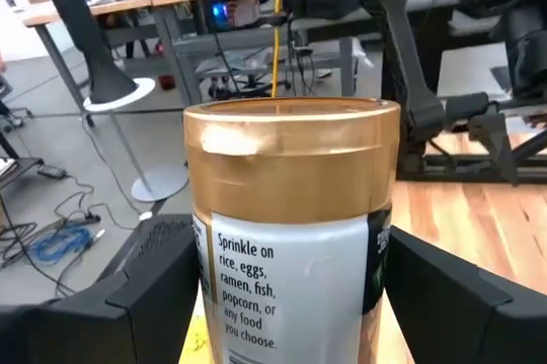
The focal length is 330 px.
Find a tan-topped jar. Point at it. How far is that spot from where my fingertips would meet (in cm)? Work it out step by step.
Where the fingertips would meet: at (293, 242), depth ≈ 11.0 cm
Tan-topped jar: at (286, 202), depth ≈ 7.4 cm
Ahead = object depth − fingertip depth = 7.4 − 11.0 = -3.6 cm
Right of the fingertips ≈ -0.5 cm
Down from the fingertips ≈ -1.5 cm
Straight-line distance = √(ahead² + right² + down²) = √((-3.6)² + (-0.5)² + (-1.5)²) = 3.9 cm
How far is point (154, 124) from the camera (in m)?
3.02
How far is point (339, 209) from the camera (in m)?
0.08
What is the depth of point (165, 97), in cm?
354.4
